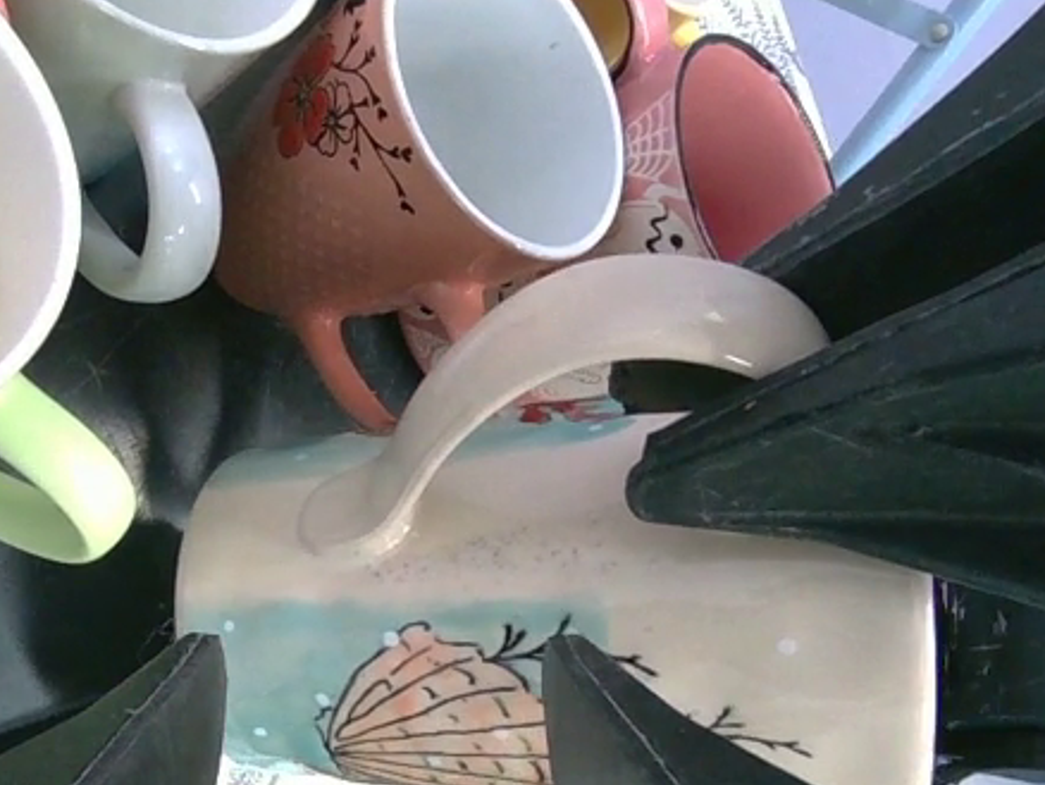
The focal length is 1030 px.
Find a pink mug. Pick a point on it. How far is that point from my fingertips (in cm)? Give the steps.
Where the fingertips would meet: pixel (388, 644), depth ~ 14.9 cm
Pink mug: pixel (423, 175), depth ~ 22.1 cm
Forward = object depth - fingertip depth = 22.1 - 14.9 = 7.2 cm
Right of the fingertips ~ 0.6 cm
Down from the fingertips ~ -9.2 cm
Straight-line distance = sqrt(forward**2 + right**2 + down**2) = sqrt(7.2**2 + 0.6**2 + (-9.2)**2) = 11.7 cm
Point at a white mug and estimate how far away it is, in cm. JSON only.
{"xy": [91, 8], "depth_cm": 18.7}
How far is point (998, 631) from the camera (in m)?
0.369
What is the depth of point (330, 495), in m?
0.195
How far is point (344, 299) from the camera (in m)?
0.273
